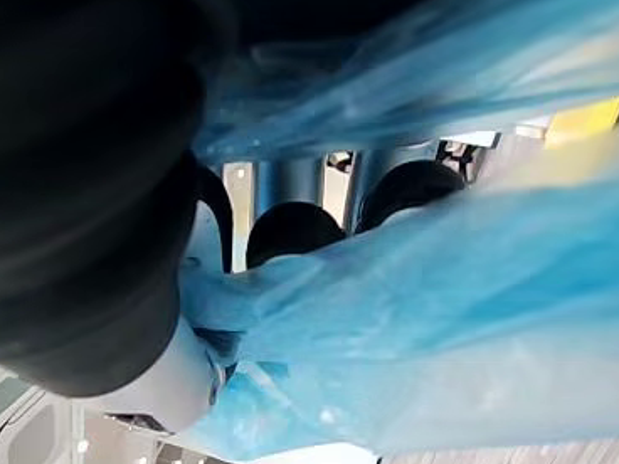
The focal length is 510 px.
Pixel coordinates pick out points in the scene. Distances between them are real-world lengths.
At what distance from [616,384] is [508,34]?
54 millimetres

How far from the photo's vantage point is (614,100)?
90 mm

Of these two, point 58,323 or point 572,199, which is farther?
point 572,199

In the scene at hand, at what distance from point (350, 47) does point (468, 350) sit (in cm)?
4.7

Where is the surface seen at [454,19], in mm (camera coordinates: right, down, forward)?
(18, -27, 71)

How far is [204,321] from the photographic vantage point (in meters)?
0.09

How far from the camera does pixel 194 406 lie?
0.09 m

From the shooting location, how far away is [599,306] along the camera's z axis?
79 millimetres

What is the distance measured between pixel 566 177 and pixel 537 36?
0.02 m

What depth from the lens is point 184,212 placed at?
68mm

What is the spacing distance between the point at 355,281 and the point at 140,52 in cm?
4.1

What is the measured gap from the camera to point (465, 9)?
6.9 centimetres

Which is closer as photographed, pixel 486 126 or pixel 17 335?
pixel 17 335

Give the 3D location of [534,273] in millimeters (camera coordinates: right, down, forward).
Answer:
(31, 6, 76)

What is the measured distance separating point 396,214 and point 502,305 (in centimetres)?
2.8

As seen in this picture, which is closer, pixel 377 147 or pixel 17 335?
pixel 17 335

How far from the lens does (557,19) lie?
6.8cm

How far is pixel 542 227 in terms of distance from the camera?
0.08 meters

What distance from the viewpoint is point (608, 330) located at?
0.261 ft

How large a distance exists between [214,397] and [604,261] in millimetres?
72

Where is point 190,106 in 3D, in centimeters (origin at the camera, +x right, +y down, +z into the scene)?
(-1.4, -1.5, 6.1)
